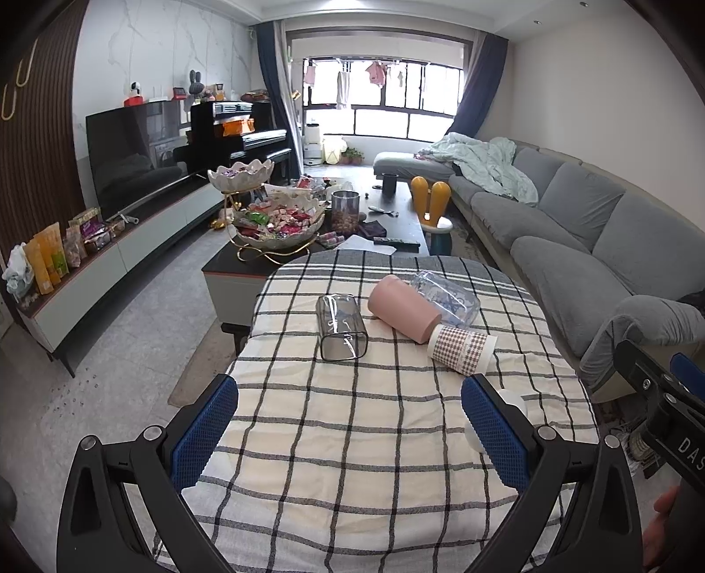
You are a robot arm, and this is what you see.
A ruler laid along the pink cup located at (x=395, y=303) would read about 4.4in.
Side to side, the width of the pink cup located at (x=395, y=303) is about 2.7in.
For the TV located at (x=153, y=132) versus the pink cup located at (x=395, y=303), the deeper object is the TV.
